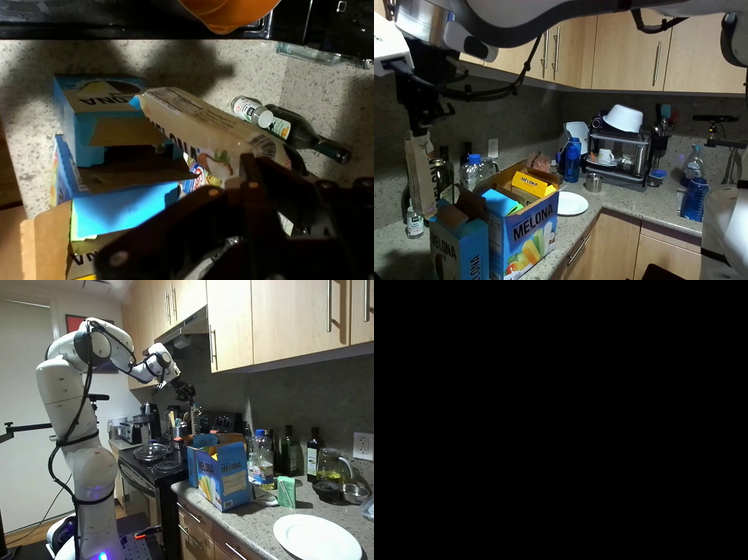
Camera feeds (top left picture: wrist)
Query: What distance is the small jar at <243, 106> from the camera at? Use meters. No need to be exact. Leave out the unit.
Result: 0.64
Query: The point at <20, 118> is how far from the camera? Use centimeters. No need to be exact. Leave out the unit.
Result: 48
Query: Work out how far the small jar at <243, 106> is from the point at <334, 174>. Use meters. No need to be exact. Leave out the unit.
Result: 0.27
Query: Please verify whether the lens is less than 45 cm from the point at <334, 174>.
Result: No.
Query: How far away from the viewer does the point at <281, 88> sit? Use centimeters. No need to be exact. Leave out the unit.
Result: 73
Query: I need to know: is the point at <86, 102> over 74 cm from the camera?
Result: No.
